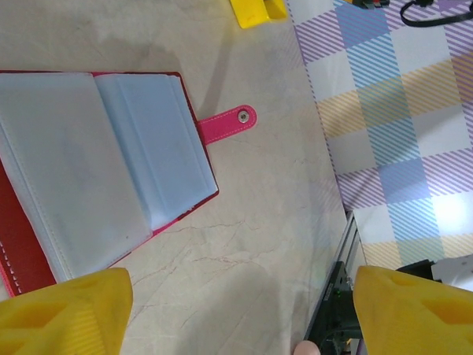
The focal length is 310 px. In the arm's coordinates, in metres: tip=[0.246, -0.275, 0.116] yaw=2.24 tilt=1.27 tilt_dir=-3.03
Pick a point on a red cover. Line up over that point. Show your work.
Red cover: at (19, 257)
Spot straight below the gripper: (53, 300)
Gap right in the picture ≈ -0.022 m
Gap up in the picture ≈ 0.014 m
Picture right, in the arm's axes = (cos(yaw), sin(yaw)) = (cos(2.24), sin(2.24)) = (-0.620, 0.784)
Picture up, in the arm's axes = (-sin(yaw), cos(yaw)) = (-0.784, -0.620)
Move = gap right * picture right + gap up * picture up = -0.022 * (-0.620, 0.784) + 0.014 * (-0.784, -0.620) = (0.003, -0.026) m
Target = tip + move = (0.246, -0.275) + (0.003, -0.026) = (0.249, -0.301) m
Distance to move = sqrt(0.003^2 + (-0.026)^2) = 0.026 m
Lined up to begin with (within 0.02 m)? 0.026 >= 0.02, so no
